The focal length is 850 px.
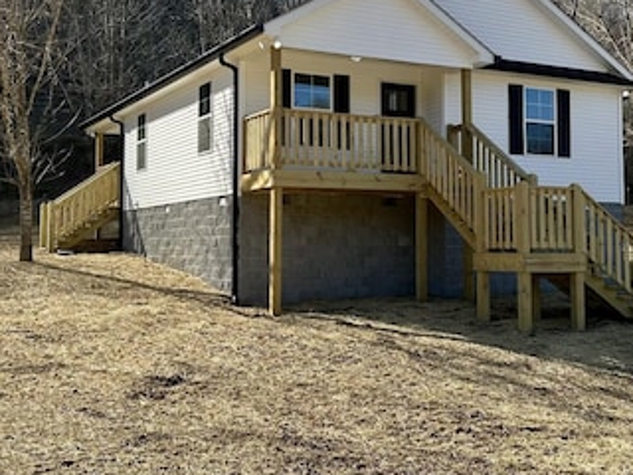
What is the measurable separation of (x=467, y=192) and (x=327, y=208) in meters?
3.05

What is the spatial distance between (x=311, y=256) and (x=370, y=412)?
665cm

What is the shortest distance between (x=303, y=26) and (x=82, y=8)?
2302 centimetres

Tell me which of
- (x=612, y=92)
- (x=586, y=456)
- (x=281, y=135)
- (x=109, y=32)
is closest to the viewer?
(x=586, y=456)

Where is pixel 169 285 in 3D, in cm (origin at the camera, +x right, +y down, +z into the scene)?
(-256, 83, 1516)

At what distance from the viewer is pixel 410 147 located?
13.3 m

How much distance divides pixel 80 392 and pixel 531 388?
4.57 meters

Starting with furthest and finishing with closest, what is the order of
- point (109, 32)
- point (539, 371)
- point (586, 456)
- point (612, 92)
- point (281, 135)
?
point (109, 32)
point (612, 92)
point (281, 135)
point (539, 371)
point (586, 456)

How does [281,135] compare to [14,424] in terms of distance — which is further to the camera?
[281,135]

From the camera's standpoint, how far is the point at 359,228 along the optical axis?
14.9 m

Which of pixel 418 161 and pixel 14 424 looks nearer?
pixel 14 424

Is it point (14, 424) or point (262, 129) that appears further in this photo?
point (262, 129)

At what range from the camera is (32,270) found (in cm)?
1635

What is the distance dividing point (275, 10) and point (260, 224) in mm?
26740

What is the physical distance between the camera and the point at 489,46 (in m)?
16.3

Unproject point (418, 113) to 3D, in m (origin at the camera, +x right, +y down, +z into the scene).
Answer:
(1.88, -2.28, 15.41)

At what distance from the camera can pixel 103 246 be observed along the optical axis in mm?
21529

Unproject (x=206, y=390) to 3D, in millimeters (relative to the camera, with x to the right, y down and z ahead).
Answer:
(-1094, 1533, 8769)

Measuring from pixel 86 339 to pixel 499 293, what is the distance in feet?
24.8

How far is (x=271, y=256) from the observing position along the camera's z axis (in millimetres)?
12862

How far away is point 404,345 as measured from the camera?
1083 cm

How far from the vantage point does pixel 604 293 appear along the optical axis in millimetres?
11859

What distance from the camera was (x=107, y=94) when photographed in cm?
3223
